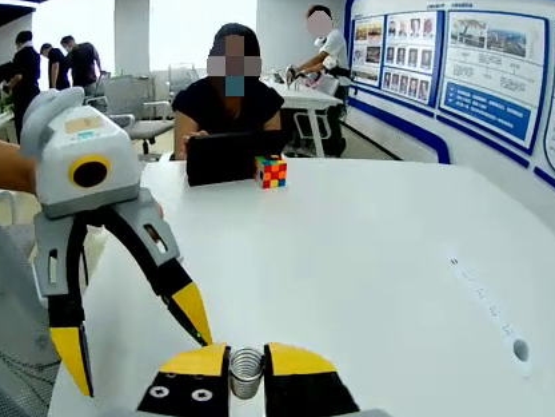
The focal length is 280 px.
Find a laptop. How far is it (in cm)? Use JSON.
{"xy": [219, 157], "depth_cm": 59.3}
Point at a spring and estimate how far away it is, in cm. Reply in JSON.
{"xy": [246, 364], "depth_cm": 11.0}
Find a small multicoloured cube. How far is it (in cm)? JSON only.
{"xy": [272, 169], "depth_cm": 59.6}
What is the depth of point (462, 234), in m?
0.468
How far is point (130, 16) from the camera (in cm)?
341.8
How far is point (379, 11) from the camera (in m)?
2.740
